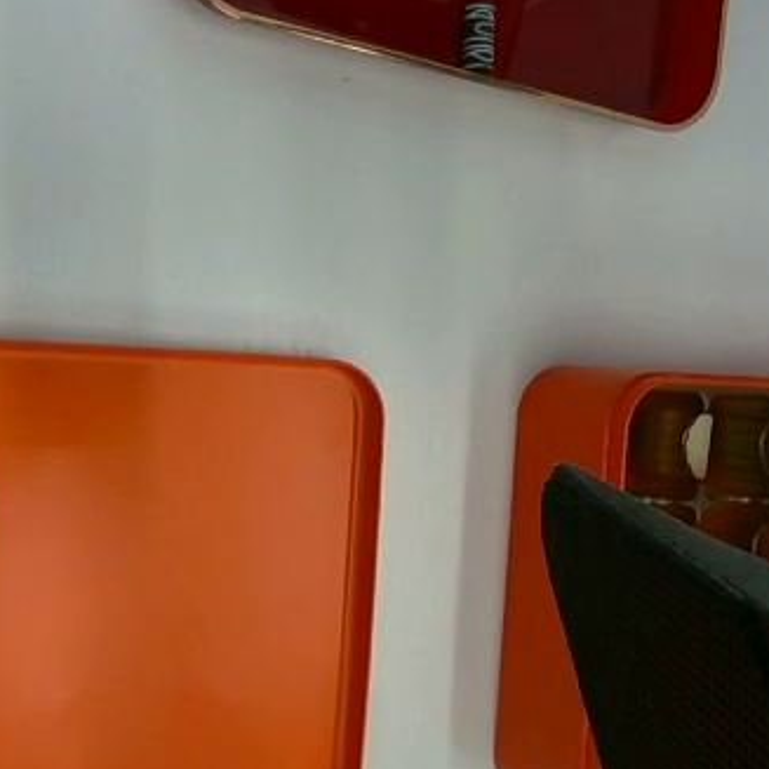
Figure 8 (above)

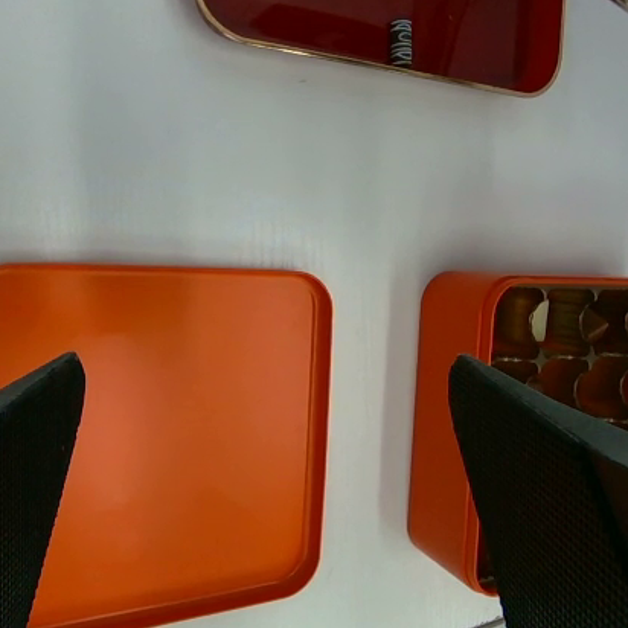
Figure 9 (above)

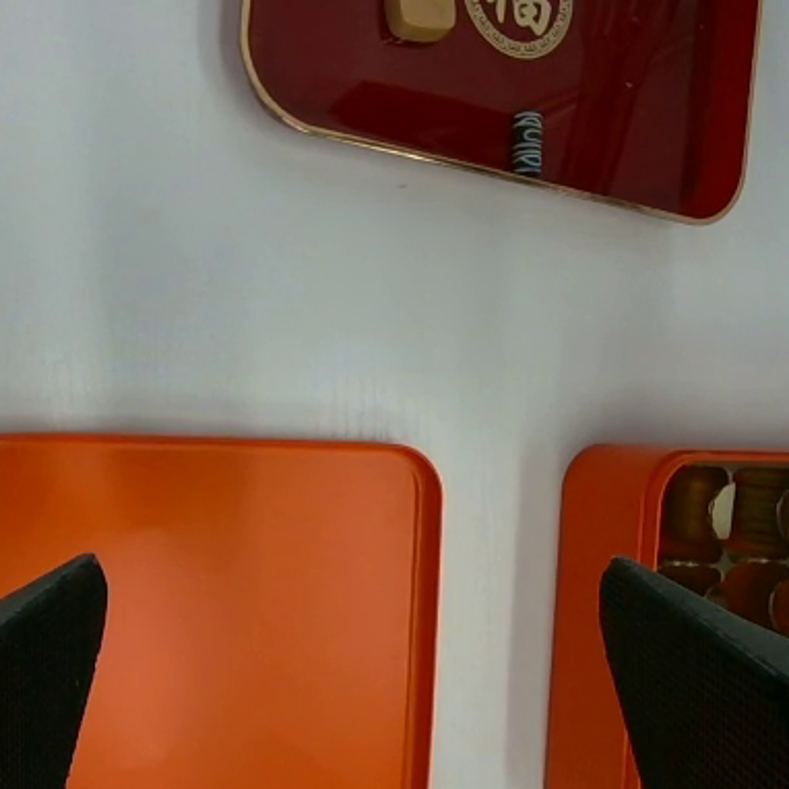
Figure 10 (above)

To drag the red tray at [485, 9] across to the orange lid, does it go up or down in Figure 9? Down.
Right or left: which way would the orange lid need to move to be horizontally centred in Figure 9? Right.
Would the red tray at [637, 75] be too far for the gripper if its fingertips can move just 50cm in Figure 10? No.
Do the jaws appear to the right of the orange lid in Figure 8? Yes.
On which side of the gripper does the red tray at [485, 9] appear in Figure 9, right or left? Right.
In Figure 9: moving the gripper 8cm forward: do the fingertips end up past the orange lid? Yes.
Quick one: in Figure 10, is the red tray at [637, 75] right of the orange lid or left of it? Right.
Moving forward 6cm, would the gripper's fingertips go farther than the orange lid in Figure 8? Yes.
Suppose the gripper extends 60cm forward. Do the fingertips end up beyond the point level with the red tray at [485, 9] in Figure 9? Yes.
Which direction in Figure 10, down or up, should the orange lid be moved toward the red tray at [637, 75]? Up.
